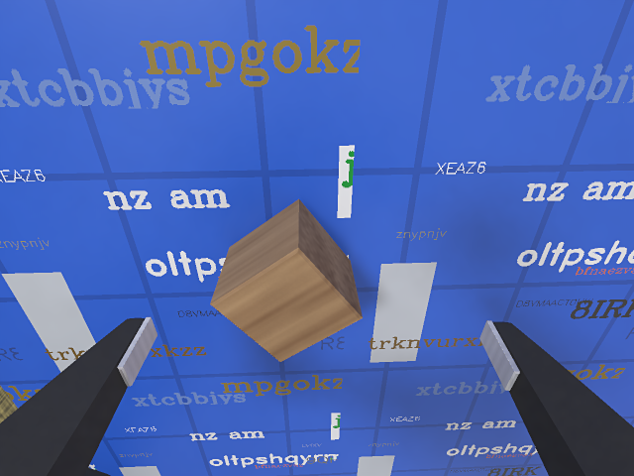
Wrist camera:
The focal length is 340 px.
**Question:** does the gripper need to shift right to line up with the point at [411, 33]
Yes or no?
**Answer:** yes

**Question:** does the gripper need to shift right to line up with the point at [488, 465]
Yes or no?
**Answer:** yes

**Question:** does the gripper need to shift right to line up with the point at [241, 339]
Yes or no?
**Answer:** no

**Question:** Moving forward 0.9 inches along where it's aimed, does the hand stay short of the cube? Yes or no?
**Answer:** no

